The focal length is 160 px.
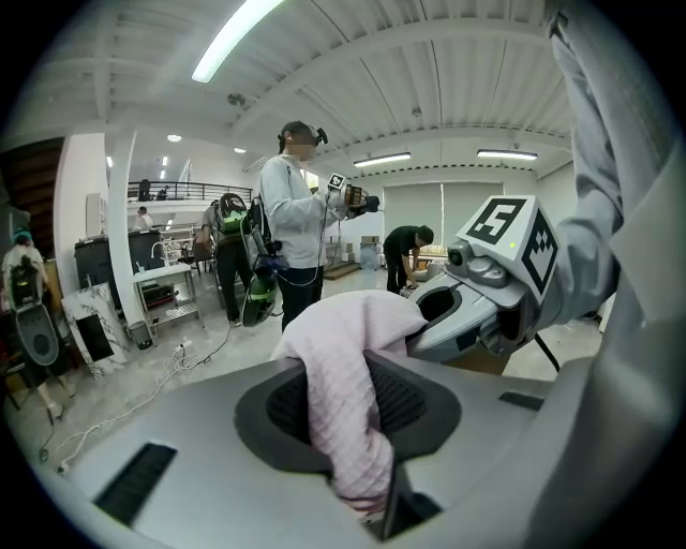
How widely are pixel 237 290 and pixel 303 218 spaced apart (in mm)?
2227

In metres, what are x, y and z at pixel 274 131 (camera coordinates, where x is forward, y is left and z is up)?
(2.075, 1.136, 2.389)

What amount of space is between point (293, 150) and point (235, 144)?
2.32 meters

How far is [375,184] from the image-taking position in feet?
14.74

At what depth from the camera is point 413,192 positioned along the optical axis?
4.16 m

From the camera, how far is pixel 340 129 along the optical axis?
7.239ft

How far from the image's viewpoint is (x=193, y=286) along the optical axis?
4.952 ft

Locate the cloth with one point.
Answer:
[348, 385]

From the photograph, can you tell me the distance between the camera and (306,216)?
66.5 cm

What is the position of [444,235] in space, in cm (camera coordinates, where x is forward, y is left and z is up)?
(404.9, -285.5, 106.9)

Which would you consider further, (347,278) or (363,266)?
(363,266)

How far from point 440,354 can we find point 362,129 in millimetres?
3296

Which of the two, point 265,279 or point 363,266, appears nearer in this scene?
point 265,279

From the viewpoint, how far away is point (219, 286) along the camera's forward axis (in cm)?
213.0

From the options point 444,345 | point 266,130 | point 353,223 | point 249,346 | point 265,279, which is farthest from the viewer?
point 353,223

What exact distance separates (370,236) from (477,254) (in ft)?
16.09

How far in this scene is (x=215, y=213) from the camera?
1387mm

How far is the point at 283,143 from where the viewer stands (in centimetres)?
74.2
